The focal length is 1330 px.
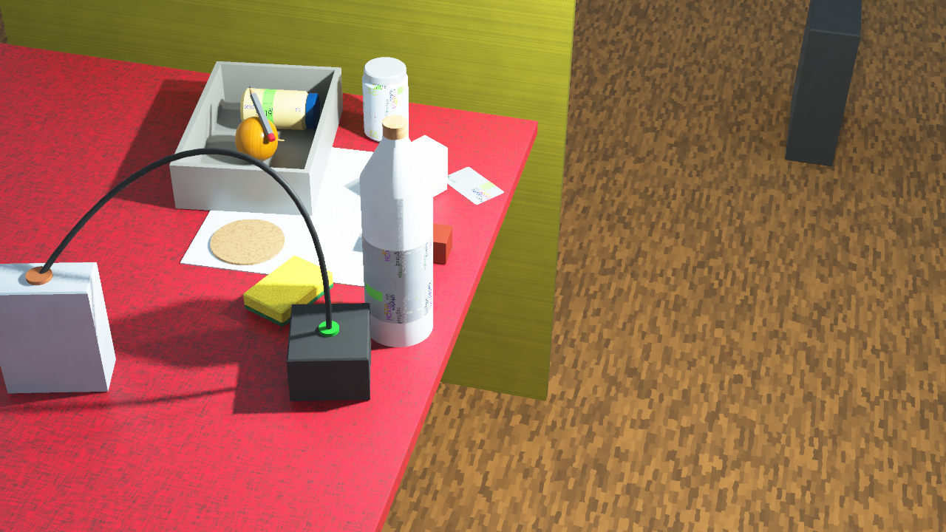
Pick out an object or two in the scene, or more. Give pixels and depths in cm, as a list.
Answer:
- sponge (286, 290): 174.4 cm
- bottle (397, 239): 159.4 cm

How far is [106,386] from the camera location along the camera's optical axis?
1.619 meters

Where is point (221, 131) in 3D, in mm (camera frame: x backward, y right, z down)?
(-2086, -395, -211)

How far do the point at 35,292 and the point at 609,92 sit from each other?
2540 mm

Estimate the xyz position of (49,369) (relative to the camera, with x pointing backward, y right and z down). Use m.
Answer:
(-1.598, -0.509, 0.125)

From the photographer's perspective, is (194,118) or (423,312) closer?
(423,312)

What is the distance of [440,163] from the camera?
1.936m

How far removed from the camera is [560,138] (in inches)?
95.35

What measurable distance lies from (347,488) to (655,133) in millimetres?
2343

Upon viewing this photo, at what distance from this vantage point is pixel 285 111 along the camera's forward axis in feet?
6.738

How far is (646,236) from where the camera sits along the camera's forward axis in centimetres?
329.7

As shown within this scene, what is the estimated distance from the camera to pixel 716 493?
262.7cm

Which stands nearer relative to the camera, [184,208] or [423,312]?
[423,312]

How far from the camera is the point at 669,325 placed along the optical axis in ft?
9.938

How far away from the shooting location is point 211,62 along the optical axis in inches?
98.79

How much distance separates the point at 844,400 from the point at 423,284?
149.0 centimetres

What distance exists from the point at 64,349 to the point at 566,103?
110.0 centimetres
